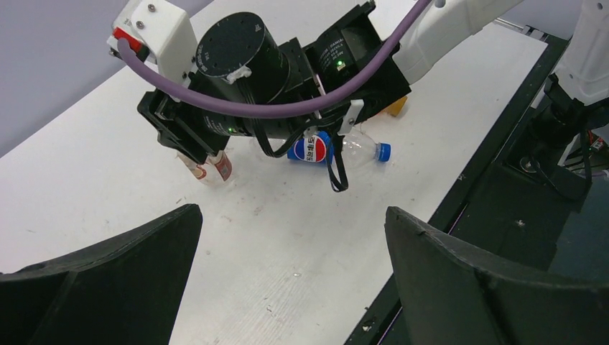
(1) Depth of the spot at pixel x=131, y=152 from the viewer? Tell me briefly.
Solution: Relative to the camera, the spot at pixel x=131, y=152 sits at a depth of 58.3 centimetres.
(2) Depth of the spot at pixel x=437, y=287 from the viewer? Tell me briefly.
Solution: Relative to the camera, the spot at pixel x=437, y=287 sits at a depth of 9.1 centimetres.
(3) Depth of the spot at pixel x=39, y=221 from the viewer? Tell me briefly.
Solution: Relative to the camera, the spot at pixel x=39, y=221 sits at a depth of 53.1 centimetres.
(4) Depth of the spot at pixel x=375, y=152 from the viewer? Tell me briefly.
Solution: Relative to the camera, the spot at pixel x=375, y=152 sits at a depth of 52.4 centimetres.
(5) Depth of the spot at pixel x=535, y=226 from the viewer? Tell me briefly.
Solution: Relative to the camera, the spot at pixel x=535, y=226 sits at a depth of 46.5 centimetres.
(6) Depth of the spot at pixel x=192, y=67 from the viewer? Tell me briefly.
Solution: Relative to the camera, the spot at pixel x=192, y=67 sits at a depth of 29.5 centimetres.
